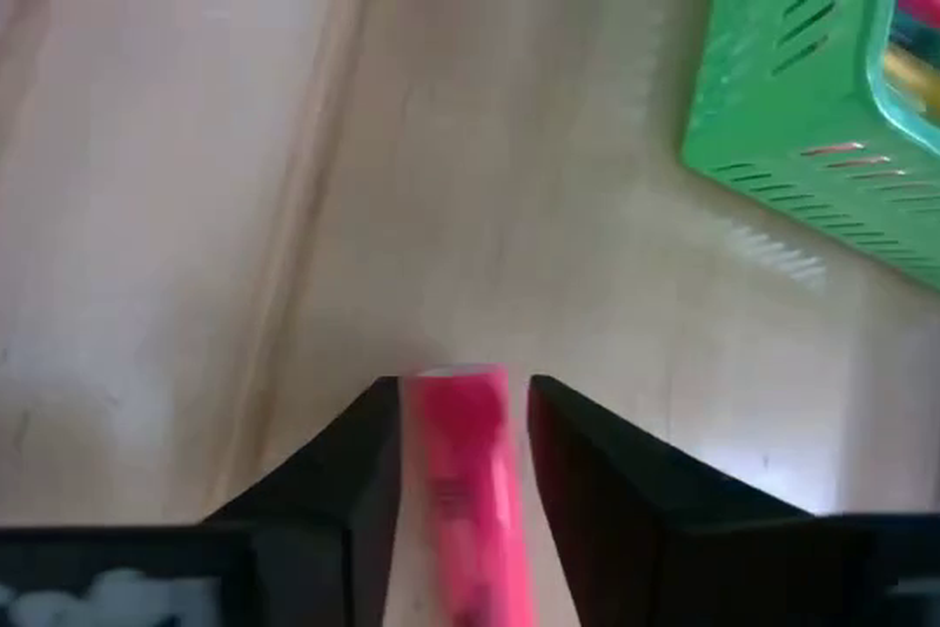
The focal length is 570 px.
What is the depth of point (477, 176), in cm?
12.7
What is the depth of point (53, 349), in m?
0.098
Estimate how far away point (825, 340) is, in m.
0.162
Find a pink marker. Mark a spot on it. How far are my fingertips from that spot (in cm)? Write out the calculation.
Where the fingertips would meet: pixel (477, 404), depth ≈ 10.9 cm
Pink marker: pixel (456, 403), depth ≈ 10.9 cm
Forward = object depth − fingertip depth = 10.9 − 10.9 = 0.0 cm
Right of the fingertips ≈ -0.4 cm
Down from the fingertips ≈ 0.0 cm
Total distance = √(forward² + right² + down²) = √(0.0² + (-0.4)² + 0.0²) = 0.4 cm
